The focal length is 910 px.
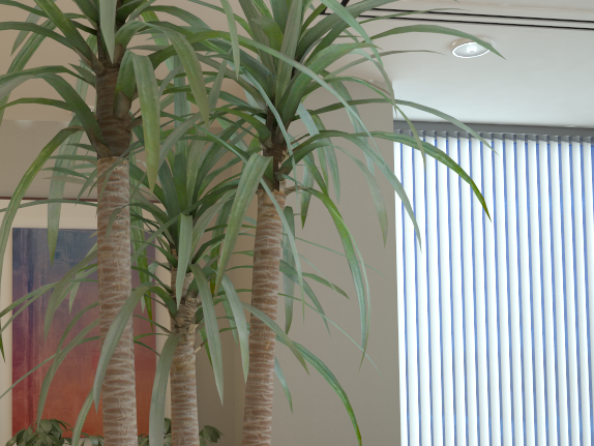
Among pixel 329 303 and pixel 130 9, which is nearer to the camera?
pixel 130 9

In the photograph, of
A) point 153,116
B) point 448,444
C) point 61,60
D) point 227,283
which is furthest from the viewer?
point 448,444

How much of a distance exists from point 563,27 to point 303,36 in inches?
154

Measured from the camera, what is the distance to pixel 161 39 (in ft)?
5.05

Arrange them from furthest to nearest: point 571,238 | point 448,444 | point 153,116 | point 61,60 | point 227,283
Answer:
point 571,238 → point 448,444 → point 61,60 → point 227,283 → point 153,116

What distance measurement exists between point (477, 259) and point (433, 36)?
1.85 meters

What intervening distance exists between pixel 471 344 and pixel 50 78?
5391 millimetres

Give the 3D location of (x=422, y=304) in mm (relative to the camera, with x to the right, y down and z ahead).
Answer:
(836, 549, 6190)

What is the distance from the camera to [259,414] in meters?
1.24

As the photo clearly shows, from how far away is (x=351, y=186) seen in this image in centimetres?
542

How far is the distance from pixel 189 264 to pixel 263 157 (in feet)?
0.78

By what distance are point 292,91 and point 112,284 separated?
0.35 metres

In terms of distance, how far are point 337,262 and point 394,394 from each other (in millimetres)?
825

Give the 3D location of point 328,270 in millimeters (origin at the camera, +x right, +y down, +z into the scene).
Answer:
(179, 274, 5279)

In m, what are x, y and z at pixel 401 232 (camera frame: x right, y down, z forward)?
(0.69, 0.07, 6.27)

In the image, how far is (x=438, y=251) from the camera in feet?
20.8

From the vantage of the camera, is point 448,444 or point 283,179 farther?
point 448,444

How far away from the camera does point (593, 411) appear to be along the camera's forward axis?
631 centimetres

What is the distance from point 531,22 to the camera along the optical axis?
16.1 ft

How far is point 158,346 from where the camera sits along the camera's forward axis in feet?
19.2

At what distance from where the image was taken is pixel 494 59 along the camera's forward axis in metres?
5.38

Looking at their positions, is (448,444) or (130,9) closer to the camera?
(130,9)

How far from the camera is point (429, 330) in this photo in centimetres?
621
